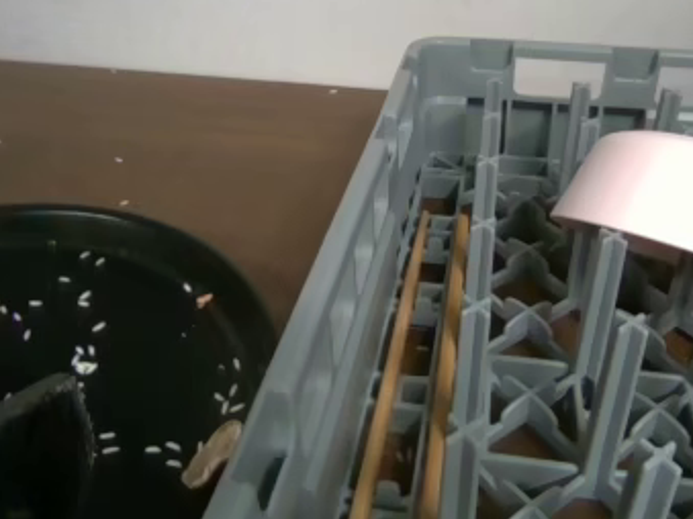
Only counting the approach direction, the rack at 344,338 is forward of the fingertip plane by 13cm.
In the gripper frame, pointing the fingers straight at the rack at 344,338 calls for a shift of 2cm left and 9cm down.
